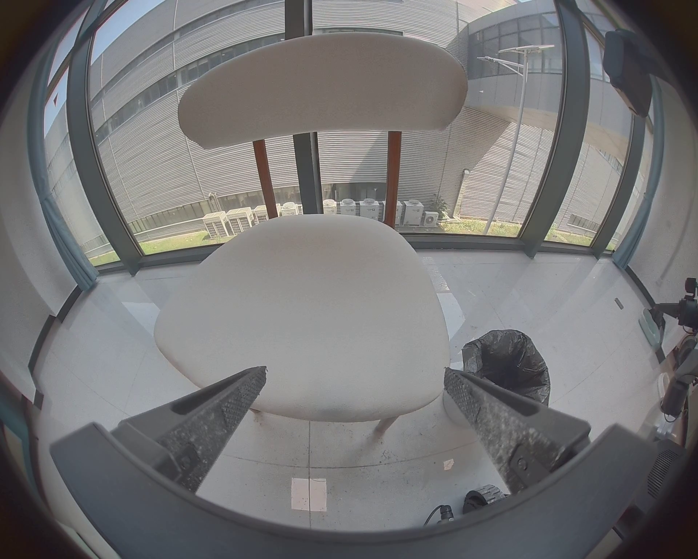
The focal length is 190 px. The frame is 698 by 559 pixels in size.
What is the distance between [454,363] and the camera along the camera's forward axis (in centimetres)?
56.6

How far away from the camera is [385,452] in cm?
39.5
